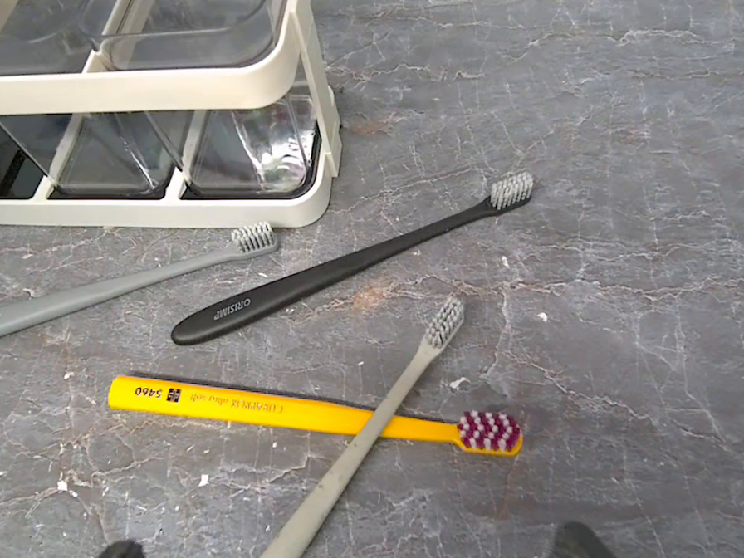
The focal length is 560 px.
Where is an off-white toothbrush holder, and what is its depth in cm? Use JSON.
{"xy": [72, 82], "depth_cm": 22.4}
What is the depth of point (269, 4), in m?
0.21
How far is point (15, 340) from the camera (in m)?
0.28
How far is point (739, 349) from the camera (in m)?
0.23
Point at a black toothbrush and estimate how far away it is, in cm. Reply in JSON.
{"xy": [349, 268], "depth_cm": 27.1}
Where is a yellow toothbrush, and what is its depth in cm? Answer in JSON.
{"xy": [246, 408], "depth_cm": 23.9}
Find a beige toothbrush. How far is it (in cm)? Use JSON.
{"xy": [329, 498], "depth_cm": 21.5}
